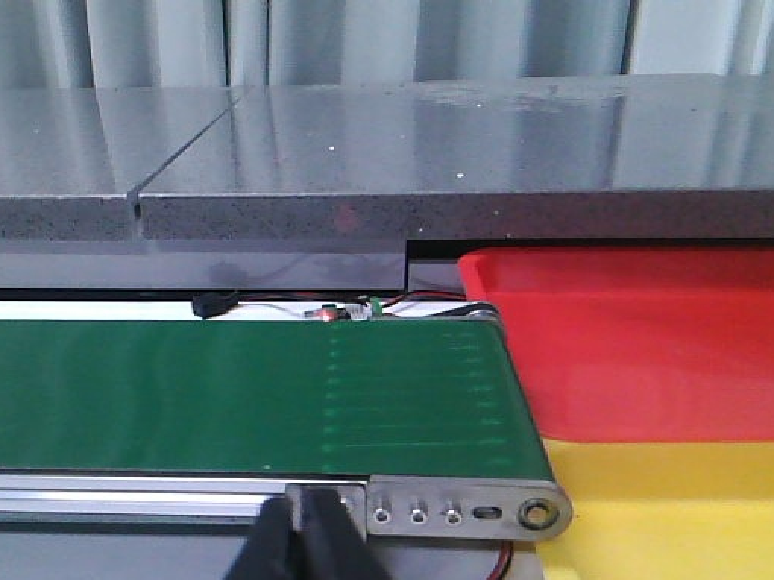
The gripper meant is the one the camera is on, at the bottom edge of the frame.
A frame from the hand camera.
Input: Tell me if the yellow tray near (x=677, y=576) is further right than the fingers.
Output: yes
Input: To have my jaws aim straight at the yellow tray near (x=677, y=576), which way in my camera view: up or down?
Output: down
